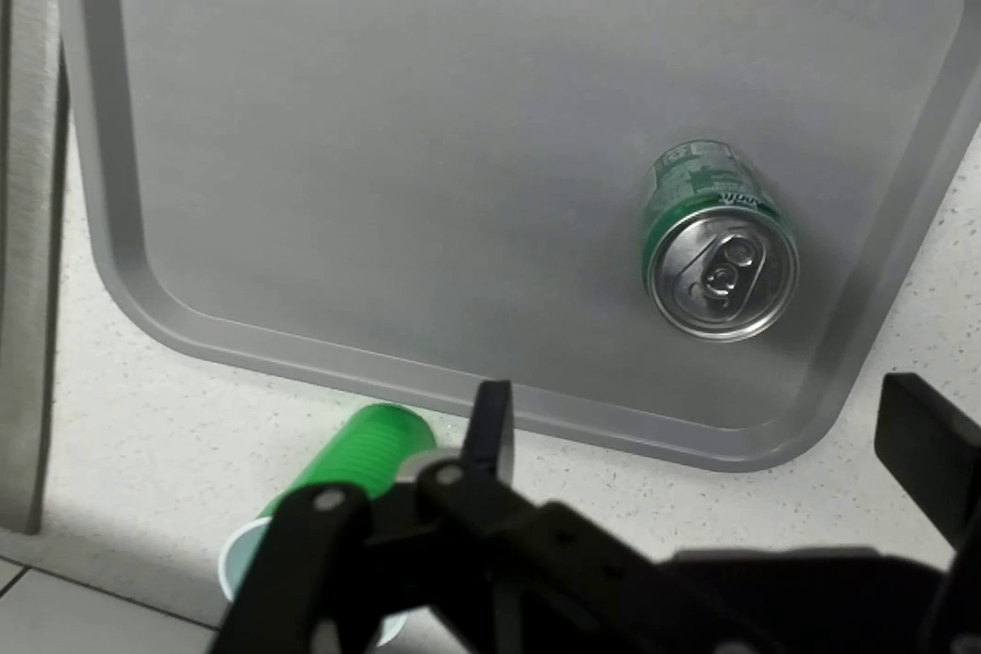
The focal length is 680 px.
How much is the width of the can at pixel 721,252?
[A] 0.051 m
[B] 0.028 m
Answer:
[A]
